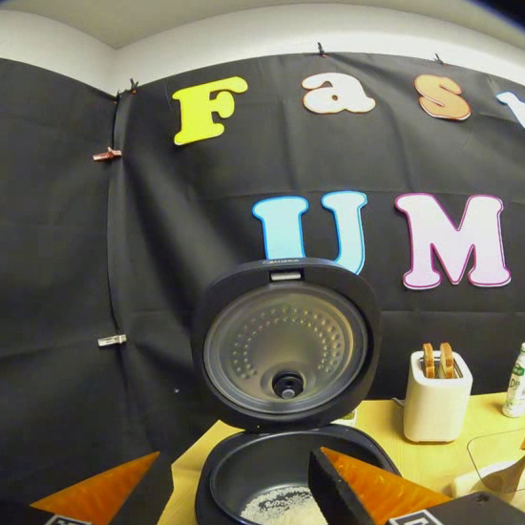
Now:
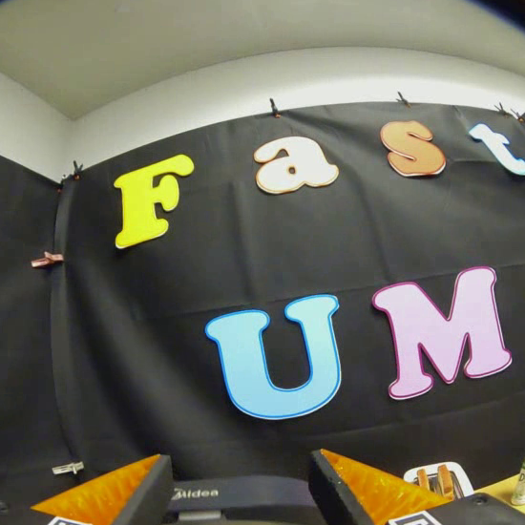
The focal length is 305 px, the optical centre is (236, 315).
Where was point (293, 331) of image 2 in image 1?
[327, 217]
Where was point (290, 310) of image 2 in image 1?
[326, 200]
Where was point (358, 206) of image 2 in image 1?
[390, 132]
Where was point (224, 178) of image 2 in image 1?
[275, 97]
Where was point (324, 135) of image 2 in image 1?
[364, 75]
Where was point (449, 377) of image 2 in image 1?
[454, 279]
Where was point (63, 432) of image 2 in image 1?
[111, 306]
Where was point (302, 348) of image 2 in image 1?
[333, 231]
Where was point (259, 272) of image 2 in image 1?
[302, 169]
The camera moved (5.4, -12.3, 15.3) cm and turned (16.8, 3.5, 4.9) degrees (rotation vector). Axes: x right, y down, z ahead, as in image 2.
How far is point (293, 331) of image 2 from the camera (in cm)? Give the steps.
In image 1: (327, 217)
Lens distortion: too large to triangulate
Depth by eye ≈ 72.0 cm
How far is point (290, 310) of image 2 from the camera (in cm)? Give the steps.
In image 1: (326, 200)
Lens distortion: too large to triangulate
Depth by eye ≈ 72.2 cm
